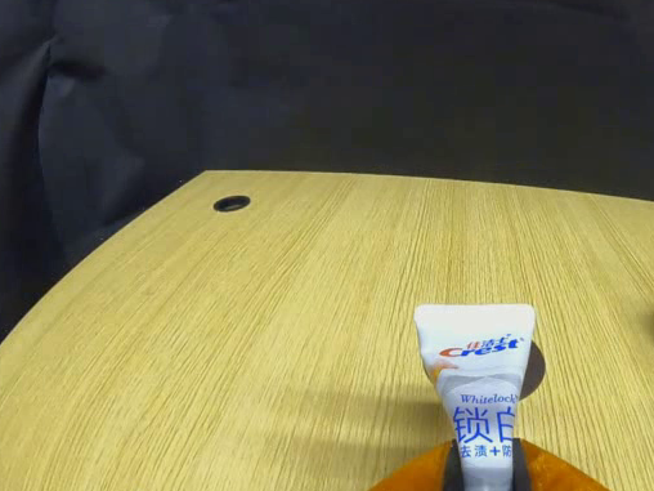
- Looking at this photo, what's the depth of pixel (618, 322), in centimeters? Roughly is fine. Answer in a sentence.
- Pixel (618, 322) has a depth from the camera of 29 cm.
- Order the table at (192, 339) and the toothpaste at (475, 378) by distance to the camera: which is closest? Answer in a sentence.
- The table at (192, 339) and the toothpaste at (475, 378) differ in depth, and the closer of them is the toothpaste.
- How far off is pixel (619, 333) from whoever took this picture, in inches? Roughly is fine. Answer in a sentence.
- Relative to the camera, pixel (619, 333) sits at a depth of 11 in.
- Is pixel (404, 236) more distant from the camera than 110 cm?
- No.
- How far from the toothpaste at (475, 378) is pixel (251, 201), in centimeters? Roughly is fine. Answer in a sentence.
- The 3D distance between pixel (251, 201) and the toothpaste at (475, 378) comes to 51 cm.
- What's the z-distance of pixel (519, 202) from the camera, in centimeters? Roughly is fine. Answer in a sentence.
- From where the picture was taken, pixel (519, 202) is about 54 cm away.
